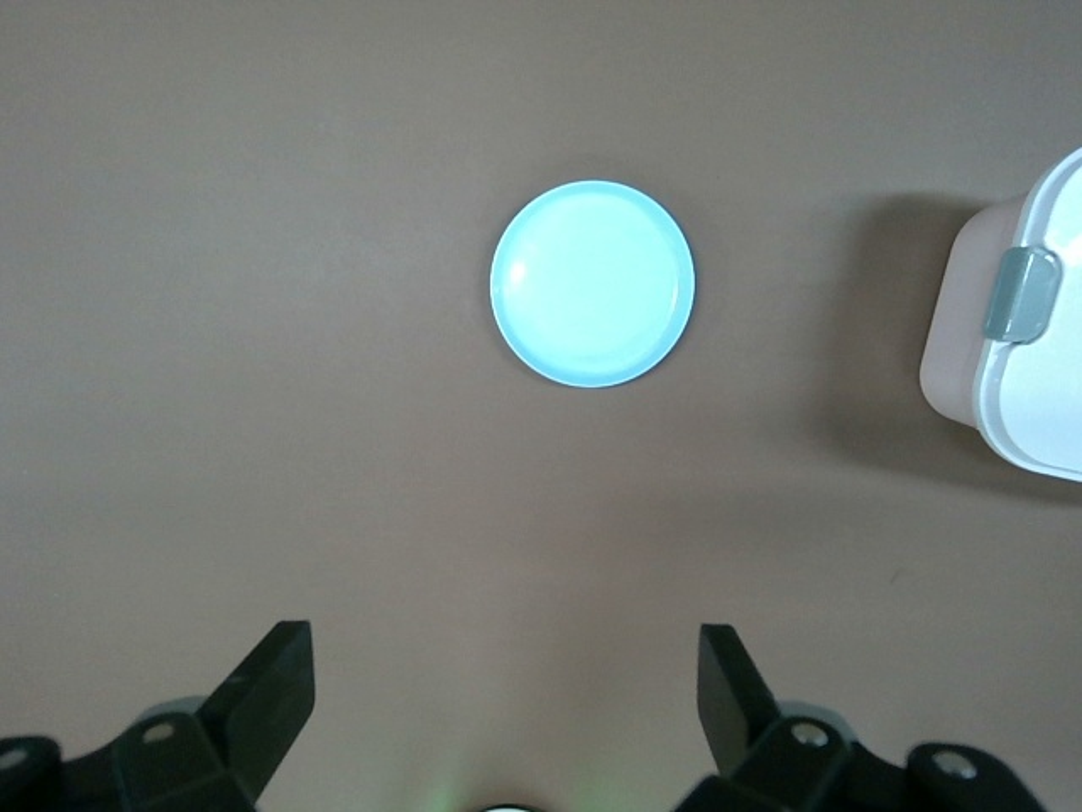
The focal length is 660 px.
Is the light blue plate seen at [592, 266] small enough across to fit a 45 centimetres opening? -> Yes
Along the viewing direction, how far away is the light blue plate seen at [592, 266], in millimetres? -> 607
